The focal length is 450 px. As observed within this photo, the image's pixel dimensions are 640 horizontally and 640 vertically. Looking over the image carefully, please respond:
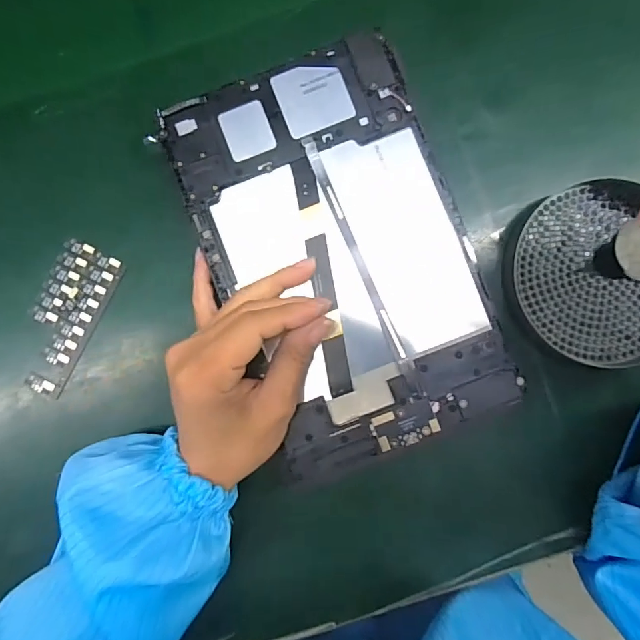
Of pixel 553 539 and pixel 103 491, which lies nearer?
pixel 103 491

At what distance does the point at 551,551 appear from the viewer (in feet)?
0.962

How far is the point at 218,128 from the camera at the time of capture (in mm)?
271

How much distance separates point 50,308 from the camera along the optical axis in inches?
11.67

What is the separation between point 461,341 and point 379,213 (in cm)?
9.1

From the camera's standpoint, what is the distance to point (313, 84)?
0.887 ft

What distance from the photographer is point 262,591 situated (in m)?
0.307

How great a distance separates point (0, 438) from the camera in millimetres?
298

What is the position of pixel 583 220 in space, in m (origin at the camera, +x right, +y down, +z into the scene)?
(0.167, -0.064, 0.283)

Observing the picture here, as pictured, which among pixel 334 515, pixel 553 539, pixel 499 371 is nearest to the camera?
pixel 499 371

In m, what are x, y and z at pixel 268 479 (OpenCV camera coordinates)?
(-0.037, 0.113, 0.329)

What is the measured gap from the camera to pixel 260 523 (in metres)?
0.320

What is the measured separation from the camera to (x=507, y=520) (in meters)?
0.303

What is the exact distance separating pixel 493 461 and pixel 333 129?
243mm

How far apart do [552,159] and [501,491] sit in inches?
8.66

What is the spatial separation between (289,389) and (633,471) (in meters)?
0.214

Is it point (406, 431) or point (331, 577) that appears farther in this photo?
point (331, 577)

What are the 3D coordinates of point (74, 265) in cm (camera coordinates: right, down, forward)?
(-16.2, -3.7, 29.7)

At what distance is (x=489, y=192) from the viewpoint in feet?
0.957

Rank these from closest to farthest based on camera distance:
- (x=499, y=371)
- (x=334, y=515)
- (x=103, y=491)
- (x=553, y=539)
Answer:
1. (x=103, y=491)
2. (x=499, y=371)
3. (x=553, y=539)
4. (x=334, y=515)

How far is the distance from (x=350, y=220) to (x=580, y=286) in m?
0.151

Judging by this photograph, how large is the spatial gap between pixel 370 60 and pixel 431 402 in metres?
0.207

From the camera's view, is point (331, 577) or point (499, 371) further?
point (331, 577)
